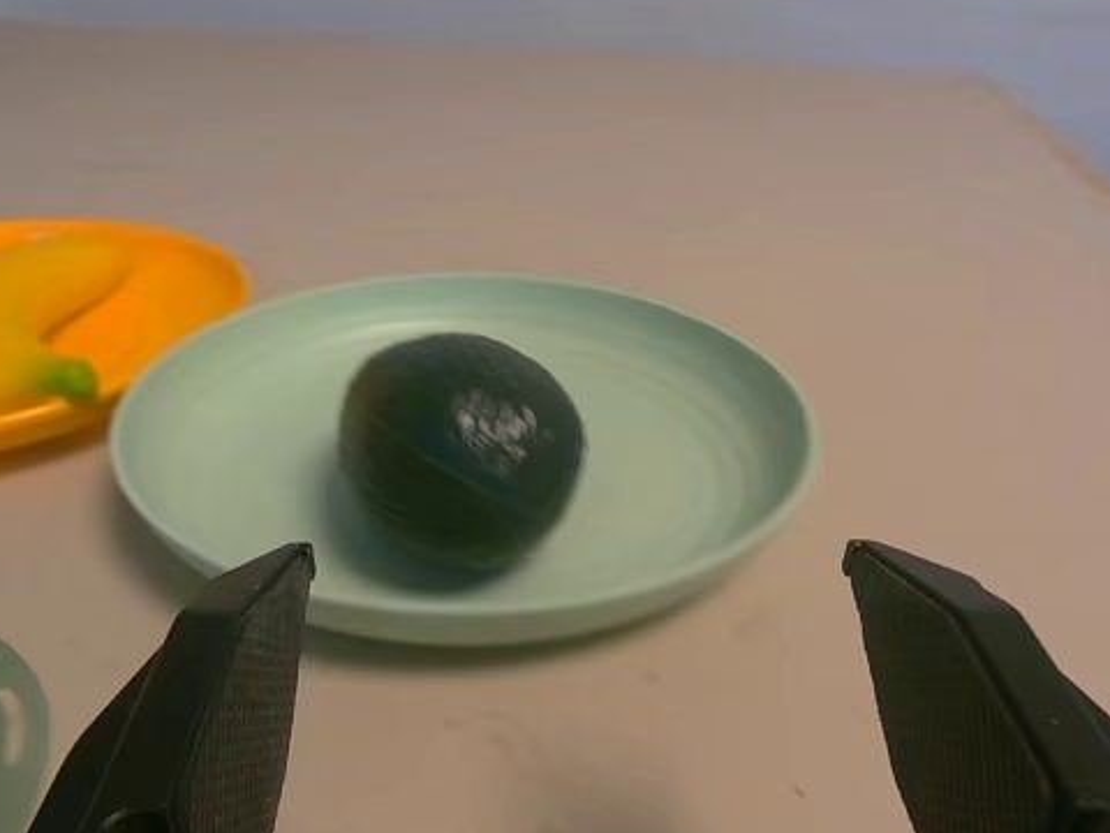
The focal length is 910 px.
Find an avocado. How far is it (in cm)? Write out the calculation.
Position in the image: (459, 450)
Edge pixels: (372, 356), (547, 531)
Size in the image = √((547 - 372)² + (531 - 356)²) = 247 px
Real size ≈ 5.5 cm
Depth = focal length · real size / size in the image = 910 · 5.5 / 247 = 20.3 cm
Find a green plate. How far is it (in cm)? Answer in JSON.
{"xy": [706, 463], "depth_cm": 24.8}
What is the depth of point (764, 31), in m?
0.737
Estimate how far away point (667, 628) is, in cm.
21.1
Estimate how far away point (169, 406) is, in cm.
24.4
